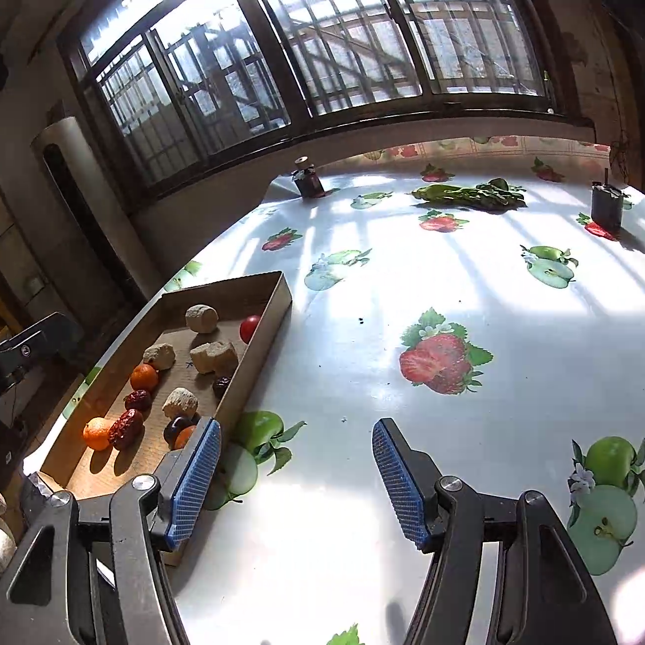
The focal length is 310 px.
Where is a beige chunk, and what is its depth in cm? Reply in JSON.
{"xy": [201, 319], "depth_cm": 32.4}
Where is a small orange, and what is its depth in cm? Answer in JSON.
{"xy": [96, 428], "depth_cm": 24.8}
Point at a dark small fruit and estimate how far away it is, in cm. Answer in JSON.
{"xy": [141, 399], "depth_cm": 27.4}
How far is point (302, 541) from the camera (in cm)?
15.2
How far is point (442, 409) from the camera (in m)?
0.183
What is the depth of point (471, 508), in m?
0.062
